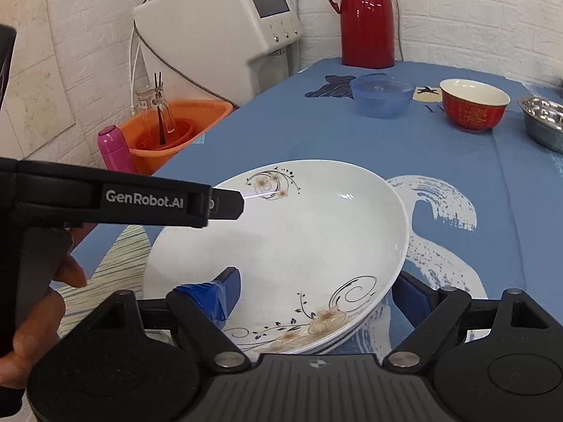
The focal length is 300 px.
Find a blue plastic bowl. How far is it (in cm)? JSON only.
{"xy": [381, 96], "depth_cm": 39.8}
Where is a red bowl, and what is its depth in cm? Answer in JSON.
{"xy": [473, 104], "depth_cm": 33.4}
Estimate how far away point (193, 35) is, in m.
0.640
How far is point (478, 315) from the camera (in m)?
0.079
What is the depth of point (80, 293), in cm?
20.2
